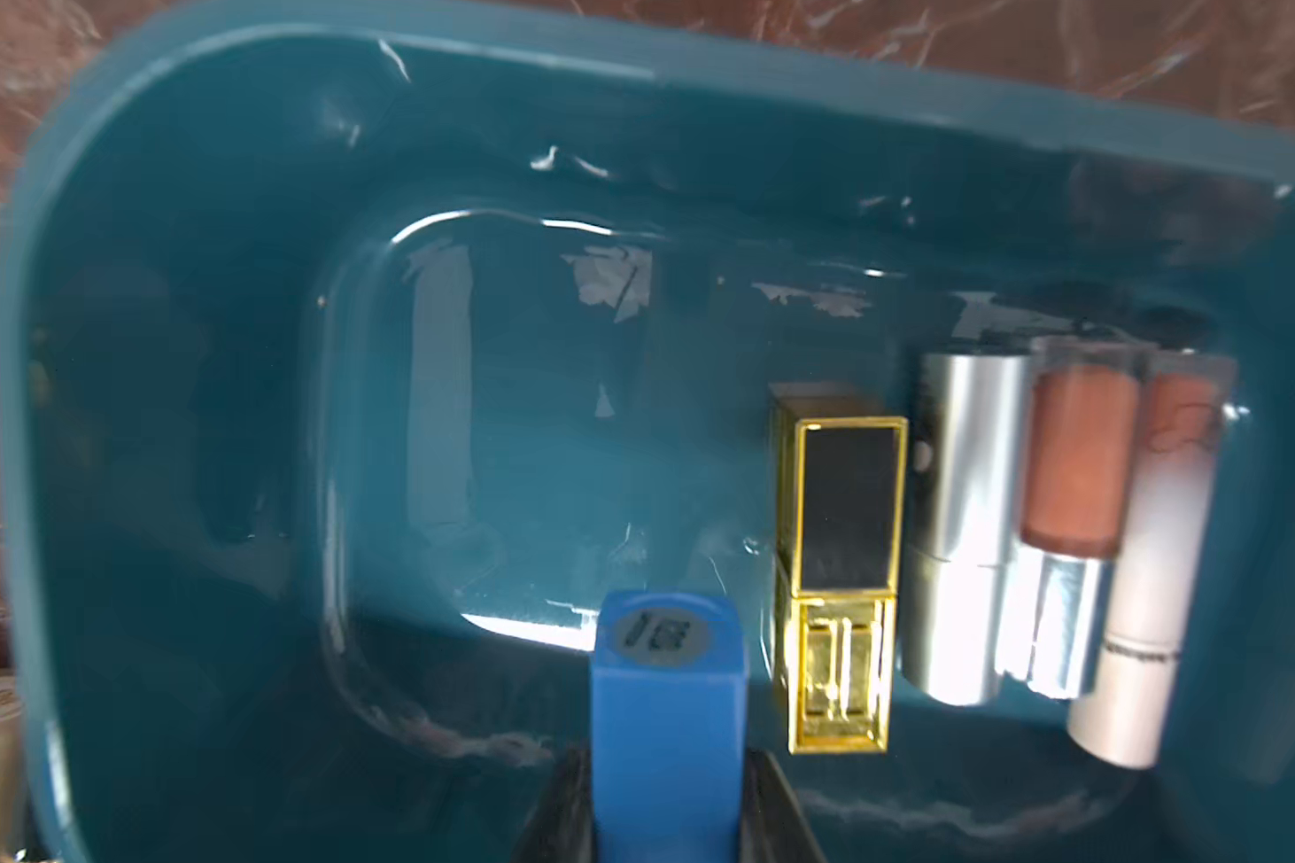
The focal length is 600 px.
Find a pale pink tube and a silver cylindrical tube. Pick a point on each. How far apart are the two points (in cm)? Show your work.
Pale pink tube: pixel (1154, 561), depth ≈ 13.1 cm
Silver cylindrical tube: pixel (965, 524), depth ≈ 12.9 cm
Gap in the image plane ≈ 4.3 cm
Depth gap = 13.1 - 12.9 = 0.2 cm
Distance = √(gap in the image plane² + depth gap²) = √(4.3² + 0.2²) = 4.3 cm
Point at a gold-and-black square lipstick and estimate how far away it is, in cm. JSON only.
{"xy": [841, 561], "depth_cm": 13.0}
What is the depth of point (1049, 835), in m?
0.161
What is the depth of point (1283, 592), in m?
0.137
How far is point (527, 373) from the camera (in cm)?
14.4
